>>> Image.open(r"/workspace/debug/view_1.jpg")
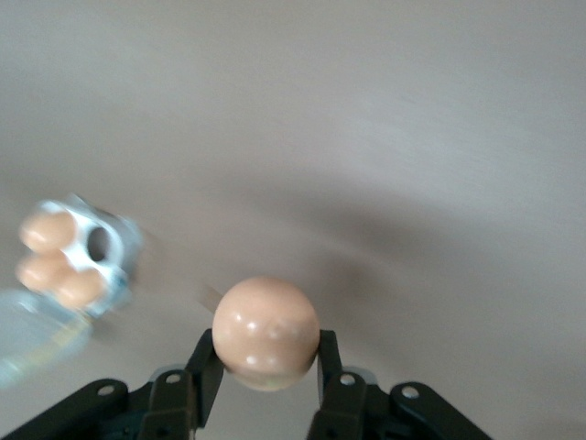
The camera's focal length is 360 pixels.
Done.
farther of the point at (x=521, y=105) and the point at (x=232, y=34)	The point at (x=232, y=34)
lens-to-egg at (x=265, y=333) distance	12.9 centimeters
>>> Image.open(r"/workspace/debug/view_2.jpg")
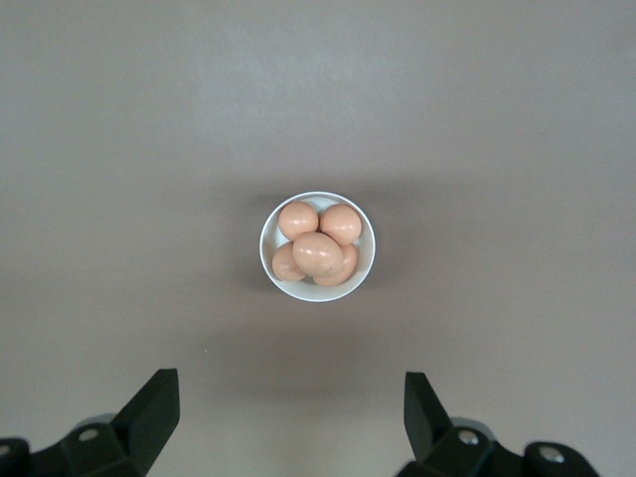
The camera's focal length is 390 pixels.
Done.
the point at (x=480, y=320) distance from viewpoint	47.7 centimeters
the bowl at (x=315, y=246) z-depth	36.7 centimeters
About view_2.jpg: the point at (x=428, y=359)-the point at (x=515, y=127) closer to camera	The point at (x=515, y=127)
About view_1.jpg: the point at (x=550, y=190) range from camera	26.9 centimeters
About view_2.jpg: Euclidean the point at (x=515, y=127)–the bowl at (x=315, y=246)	25.5 centimeters
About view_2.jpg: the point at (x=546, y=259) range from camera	45.6 centimeters
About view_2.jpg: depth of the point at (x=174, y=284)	45.3 centimeters
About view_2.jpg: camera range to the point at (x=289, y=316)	46.9 centimeters
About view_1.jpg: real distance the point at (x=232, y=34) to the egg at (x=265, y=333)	29.2 centimeters
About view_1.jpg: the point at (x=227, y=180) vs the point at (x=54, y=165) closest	The point at (x=227, y=180)
